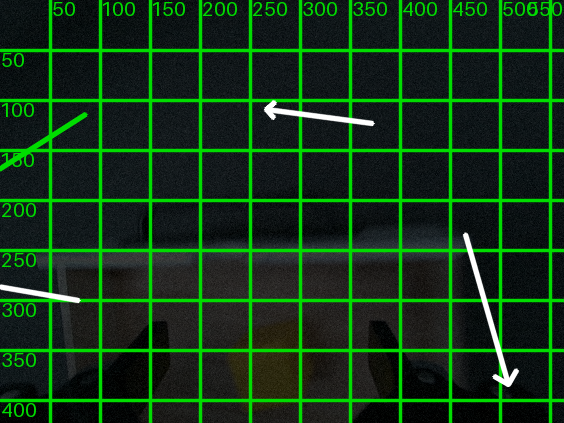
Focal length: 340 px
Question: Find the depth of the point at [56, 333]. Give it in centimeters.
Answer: About 49.2 cm.

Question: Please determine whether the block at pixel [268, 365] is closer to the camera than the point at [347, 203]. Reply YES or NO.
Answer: YES.

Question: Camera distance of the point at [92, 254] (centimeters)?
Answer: About 26.1 cm.

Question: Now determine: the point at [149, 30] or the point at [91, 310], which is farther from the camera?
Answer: The point at [149, 30].

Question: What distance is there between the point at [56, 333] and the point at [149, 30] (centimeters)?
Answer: About 43.8 cm.

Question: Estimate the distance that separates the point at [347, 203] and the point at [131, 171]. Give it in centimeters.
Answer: About 27.4 cm.

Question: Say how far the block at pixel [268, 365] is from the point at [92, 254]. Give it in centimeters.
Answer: About 15.9 cm.

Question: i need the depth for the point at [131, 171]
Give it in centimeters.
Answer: About 43.2 cm.

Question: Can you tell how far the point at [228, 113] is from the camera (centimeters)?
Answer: About 39.7 cm.

